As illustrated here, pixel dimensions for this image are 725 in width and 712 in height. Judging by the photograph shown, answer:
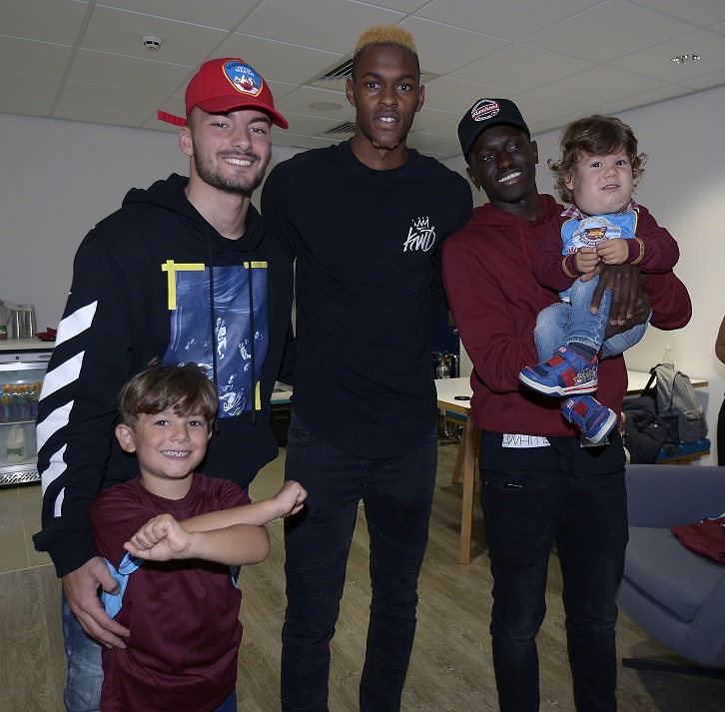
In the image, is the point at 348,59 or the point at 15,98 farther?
the point at 15,98

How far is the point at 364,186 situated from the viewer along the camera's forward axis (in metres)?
1.61

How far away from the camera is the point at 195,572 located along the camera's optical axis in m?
1.24

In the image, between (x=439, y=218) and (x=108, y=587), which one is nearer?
(x=108, y=587)

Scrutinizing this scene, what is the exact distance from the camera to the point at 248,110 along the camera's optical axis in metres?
1.38

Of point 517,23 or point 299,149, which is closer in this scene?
point 517,23

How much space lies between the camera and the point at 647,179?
502 centimetres

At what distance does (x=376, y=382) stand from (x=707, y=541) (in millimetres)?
1458

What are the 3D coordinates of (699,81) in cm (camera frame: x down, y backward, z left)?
(-187, -436, -230)

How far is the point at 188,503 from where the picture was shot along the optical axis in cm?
127

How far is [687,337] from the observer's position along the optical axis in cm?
482

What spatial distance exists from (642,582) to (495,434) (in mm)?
1008

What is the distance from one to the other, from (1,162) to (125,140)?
1041mm

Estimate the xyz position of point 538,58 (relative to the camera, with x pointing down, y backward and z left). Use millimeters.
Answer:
(-1857, -3998, -1100)

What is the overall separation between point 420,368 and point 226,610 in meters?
0.74

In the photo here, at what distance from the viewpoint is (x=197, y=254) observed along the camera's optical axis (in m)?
1.35

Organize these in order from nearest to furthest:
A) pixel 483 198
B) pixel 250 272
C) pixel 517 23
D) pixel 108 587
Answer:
pixel 108 587 < pixel 250 272 < pixel 517 23 < pixel 483 198

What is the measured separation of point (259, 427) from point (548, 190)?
5.11 meters

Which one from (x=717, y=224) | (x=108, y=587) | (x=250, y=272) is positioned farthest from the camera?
(x=717, y=224)

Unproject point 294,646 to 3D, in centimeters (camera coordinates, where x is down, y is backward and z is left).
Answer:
(73, -162, 17)

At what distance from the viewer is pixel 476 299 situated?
1.48 meters

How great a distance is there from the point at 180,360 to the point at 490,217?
81cm

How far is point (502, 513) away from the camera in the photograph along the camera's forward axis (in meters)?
1.51
